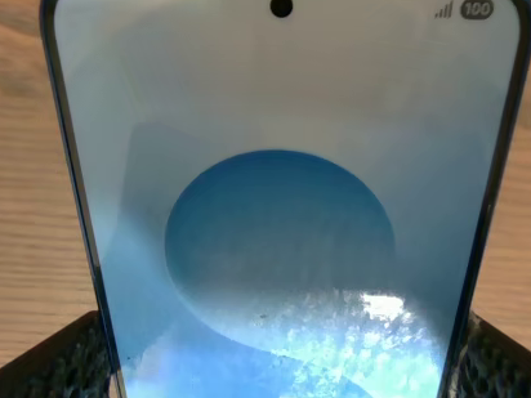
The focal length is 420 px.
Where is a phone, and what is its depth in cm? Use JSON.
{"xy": [289, 97], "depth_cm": 6.9}
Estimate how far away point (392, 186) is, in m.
0.074
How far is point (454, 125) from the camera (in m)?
0.070
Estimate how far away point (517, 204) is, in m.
0.141
